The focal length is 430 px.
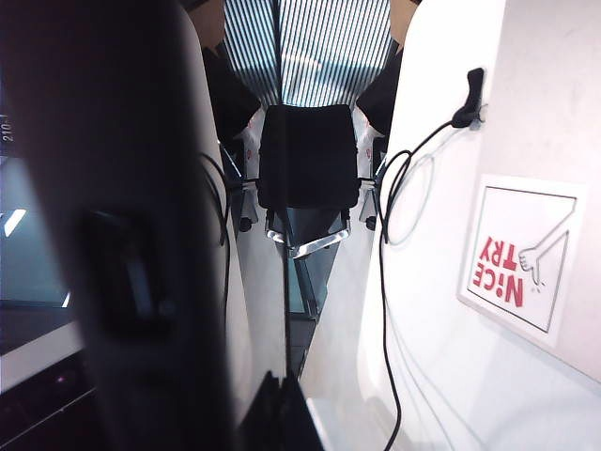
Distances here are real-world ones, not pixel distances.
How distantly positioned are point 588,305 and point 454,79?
244 millimetres

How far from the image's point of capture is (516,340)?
0.29m

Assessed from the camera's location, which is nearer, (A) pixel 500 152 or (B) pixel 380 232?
(A) pixel 500 152

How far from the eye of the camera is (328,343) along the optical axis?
2.64m

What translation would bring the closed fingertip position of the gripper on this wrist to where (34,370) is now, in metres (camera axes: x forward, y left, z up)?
(0.073, 0.098, -0.021)

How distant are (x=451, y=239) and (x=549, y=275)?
13.0cm

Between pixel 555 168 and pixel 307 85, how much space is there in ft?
6.31

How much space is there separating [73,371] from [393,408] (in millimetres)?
350

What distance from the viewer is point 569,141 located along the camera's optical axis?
0.24 m

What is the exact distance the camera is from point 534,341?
251 mm

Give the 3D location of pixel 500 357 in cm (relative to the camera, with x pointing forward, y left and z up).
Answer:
(30.5, -13.8, -9.5)

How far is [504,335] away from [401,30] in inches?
66.84

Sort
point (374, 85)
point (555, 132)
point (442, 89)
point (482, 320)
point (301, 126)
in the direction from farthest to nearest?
point (374, 85) > point (301, 126) > point (442, 89) > point (482, 320) > point (555, 132)

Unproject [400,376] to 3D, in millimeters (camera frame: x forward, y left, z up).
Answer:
(440, -97, -156)

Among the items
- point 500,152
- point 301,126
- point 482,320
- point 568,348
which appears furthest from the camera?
point 301,126

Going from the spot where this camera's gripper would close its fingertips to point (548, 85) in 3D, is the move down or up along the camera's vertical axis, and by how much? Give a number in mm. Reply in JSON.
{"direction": "up", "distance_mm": 120}

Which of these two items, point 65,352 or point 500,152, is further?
point 500,152

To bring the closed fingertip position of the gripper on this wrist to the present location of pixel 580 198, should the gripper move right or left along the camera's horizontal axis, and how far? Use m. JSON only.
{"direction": "right", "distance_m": 0.155}

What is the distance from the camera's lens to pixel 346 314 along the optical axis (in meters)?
2.37

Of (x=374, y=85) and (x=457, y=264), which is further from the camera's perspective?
(x=374, y=85)

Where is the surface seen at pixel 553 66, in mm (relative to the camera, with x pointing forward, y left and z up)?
(254, -147, 94)

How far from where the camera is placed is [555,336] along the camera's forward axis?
237mm

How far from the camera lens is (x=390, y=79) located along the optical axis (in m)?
1.74

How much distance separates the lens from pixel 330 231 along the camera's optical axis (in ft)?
5.62

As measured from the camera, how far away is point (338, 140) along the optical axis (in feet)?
5.33

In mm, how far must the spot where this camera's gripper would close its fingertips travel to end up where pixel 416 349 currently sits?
348

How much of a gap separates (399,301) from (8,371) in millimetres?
363
